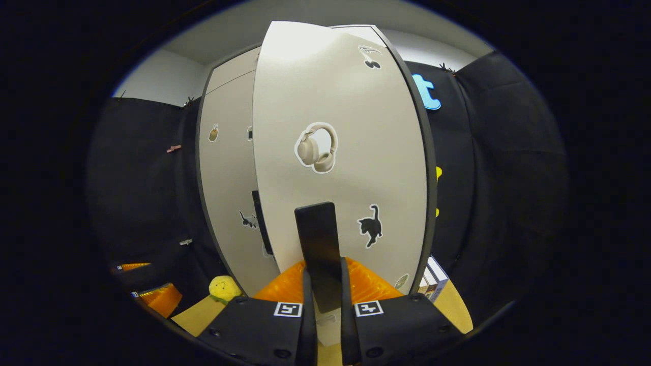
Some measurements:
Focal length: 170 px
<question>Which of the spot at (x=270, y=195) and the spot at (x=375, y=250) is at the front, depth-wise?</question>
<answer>spot at (x=270, y=195)</answer>
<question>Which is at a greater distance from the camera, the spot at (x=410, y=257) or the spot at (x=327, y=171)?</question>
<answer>spot at (x=410, y=257)</answer>
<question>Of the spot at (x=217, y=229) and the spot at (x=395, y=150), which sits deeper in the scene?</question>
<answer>spot at (x=217, y=229)</answer>
